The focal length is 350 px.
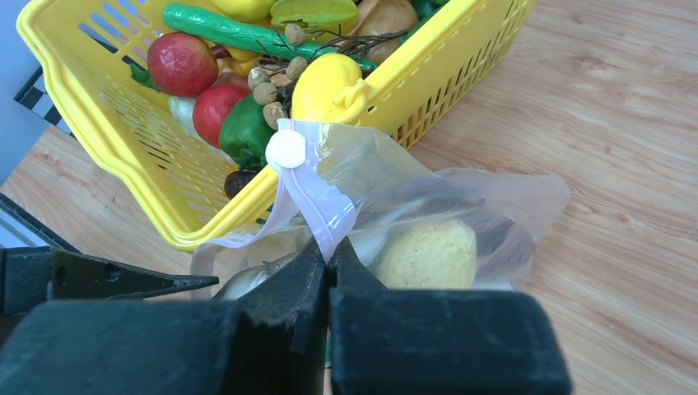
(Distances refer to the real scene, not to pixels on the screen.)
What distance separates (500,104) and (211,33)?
0.362 metres

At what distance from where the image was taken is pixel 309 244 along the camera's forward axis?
126 millimetres

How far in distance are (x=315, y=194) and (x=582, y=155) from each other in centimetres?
42.1

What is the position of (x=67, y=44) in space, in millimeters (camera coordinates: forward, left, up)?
(345, 274, 150)

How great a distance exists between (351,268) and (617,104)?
0.491 metres

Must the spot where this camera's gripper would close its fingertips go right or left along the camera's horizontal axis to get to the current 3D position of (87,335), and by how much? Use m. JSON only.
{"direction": "left", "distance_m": 0.017}

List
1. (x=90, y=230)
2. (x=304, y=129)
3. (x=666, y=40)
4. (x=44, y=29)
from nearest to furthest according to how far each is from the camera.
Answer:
1. (x=304, y=129)
2. (x=44, y=29)
3. (x=666, y=40)
4. (x=90, y=230)

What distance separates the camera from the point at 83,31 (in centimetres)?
35.8

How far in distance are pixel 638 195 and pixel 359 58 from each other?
0.350 meters

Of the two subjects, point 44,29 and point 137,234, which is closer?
point 44,29

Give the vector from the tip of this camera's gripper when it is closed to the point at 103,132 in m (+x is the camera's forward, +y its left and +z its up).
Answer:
(0.115, 0.177, 0.065)

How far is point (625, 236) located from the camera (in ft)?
1.270

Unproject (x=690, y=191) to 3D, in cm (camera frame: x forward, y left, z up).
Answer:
(38.8, -38.2, 0.5)

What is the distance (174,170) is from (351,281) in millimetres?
261

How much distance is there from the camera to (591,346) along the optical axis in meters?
0.363

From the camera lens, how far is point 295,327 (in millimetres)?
61

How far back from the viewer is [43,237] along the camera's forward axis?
0.541m

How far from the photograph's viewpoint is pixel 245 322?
1.61 inches

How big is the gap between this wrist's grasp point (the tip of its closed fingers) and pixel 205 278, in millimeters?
105

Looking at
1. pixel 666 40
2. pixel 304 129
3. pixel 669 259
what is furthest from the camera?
pixel 666 40

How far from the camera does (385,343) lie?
3.1 centimetres

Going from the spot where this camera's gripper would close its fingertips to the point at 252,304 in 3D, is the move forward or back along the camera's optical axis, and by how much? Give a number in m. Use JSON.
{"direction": "back", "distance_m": 0.073}

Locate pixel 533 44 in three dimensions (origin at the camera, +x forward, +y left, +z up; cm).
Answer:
(48.0, -25.8, 20.8)

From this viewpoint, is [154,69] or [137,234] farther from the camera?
[137,234]

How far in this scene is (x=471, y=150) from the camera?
0.451 meters

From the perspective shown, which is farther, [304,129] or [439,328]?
[304,129]

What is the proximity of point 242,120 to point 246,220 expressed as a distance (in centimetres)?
16.0
